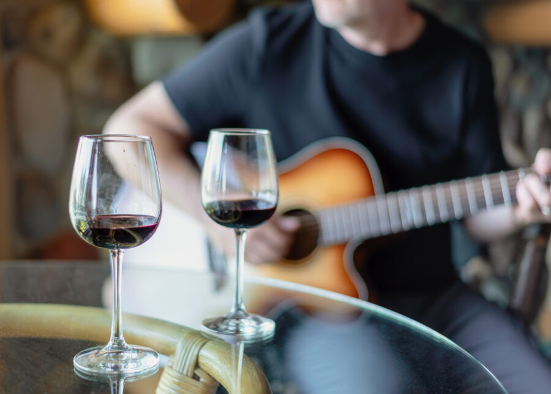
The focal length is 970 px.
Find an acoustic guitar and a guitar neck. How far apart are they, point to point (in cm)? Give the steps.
Acoustic guitar: pixel (362, 211), depth ~ 199.9 cm
Guitar neck: pixel (417, 207), depth ~ 194.7 cm
Gap in the image plane ~ 10.7 cm
Depth gap = 199.9 - 194.7 = 5.2 cm
Total distance = sqrt(gap in the image plane**2 + depth gap**2) = sqrt(10.7**2 + 5.2**2) = 11.9 cm
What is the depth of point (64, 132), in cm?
268.6
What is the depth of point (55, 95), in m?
2.633
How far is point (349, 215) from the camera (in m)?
1.998
